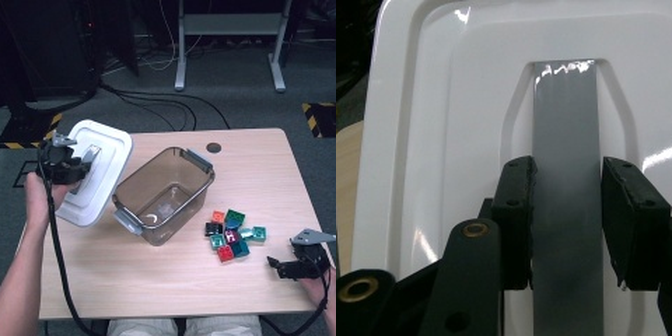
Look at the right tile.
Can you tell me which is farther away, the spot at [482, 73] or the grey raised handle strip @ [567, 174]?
The spot at [482, 73]
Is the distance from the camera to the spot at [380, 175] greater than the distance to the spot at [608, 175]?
Yes
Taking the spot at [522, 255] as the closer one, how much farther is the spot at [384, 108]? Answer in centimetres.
About 10.1 cm
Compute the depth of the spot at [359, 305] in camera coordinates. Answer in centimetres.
About 5.6 cm
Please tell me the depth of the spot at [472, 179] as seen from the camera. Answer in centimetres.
About 16.8 cm
